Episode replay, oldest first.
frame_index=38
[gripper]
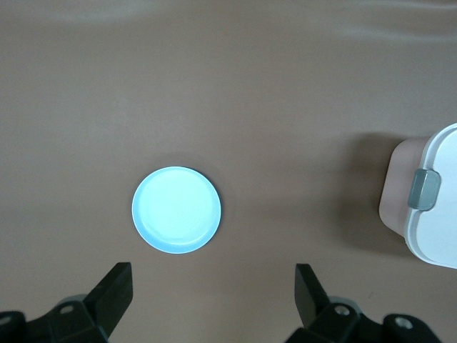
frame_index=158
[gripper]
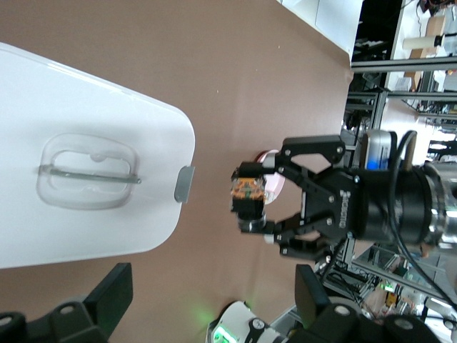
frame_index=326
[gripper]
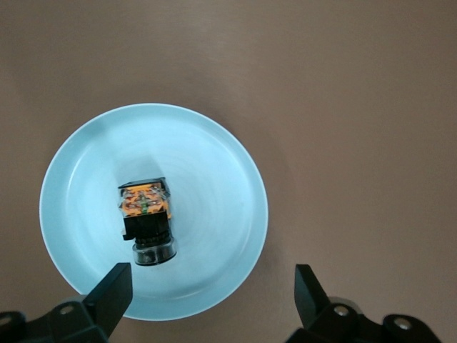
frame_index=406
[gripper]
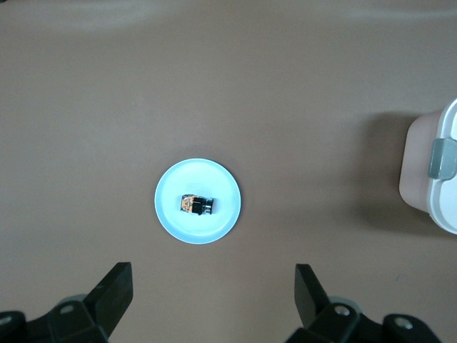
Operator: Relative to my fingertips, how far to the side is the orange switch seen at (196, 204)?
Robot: It's 6.2cm left.
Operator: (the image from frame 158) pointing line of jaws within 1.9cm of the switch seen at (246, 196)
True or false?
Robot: false
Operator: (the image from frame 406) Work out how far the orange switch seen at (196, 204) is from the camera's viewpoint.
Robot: Approximately 58.0cm.
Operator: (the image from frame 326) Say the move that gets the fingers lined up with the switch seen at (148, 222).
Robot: About 5.4cm left and 2.0cm up.
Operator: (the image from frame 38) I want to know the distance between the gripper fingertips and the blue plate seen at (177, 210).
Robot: About 44.3cm straight-line.
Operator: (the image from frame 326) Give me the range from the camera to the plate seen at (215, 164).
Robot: 24.1cm, roughly.
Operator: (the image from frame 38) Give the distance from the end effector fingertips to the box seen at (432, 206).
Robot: 43.4cm.
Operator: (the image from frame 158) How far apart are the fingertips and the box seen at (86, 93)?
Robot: I estimate 28.4cm.
